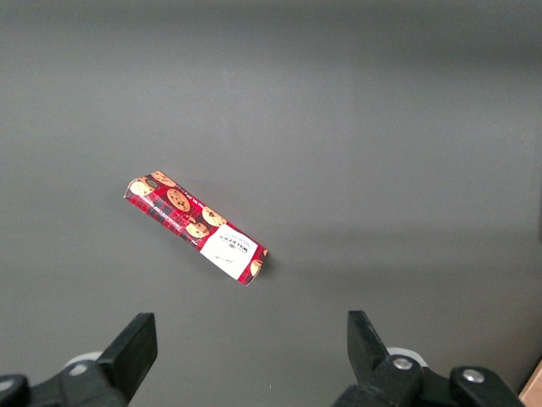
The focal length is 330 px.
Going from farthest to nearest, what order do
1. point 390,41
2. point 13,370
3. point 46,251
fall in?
point 13,370, point 46,251, point 390,41

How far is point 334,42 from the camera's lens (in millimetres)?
504

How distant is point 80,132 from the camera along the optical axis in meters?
0.530

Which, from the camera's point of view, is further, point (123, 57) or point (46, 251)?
point (46, 251)

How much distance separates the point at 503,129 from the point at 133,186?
0.589m

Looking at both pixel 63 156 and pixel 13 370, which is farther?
pixel 13 370

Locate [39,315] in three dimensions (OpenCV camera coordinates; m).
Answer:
(-0.420, 0.193, 0.585)

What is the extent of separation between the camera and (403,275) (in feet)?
1.882

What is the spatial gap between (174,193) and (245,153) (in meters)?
0.128

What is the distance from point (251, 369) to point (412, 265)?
0.350m

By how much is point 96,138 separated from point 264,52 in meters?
0.304

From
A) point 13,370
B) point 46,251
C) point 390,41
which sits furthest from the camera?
point 13,370

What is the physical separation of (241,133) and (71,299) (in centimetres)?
42.1

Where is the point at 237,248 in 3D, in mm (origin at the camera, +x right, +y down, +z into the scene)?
(-55, 61, 501)

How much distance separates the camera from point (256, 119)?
20.71 inches

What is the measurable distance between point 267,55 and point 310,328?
0.469 m

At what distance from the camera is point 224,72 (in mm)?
514

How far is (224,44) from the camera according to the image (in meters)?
0.506

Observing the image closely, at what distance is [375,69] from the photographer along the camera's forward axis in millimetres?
510

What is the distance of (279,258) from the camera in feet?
1.861

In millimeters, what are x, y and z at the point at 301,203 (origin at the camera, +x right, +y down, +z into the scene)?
(46, -7, 549)

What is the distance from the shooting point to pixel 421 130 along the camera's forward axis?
528mm
